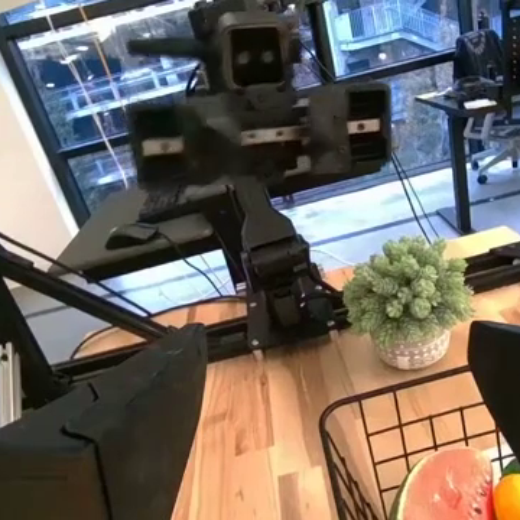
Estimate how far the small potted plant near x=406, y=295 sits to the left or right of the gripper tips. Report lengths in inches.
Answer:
It's 4 in right.
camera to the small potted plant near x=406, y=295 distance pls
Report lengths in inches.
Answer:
19 in, roughly.
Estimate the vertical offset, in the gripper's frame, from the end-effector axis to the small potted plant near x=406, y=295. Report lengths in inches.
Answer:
Shift 6 in down.
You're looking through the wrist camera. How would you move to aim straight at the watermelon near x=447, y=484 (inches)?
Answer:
I'd say 4 in right and 8 in down.
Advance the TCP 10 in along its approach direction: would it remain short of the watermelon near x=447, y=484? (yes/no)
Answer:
No
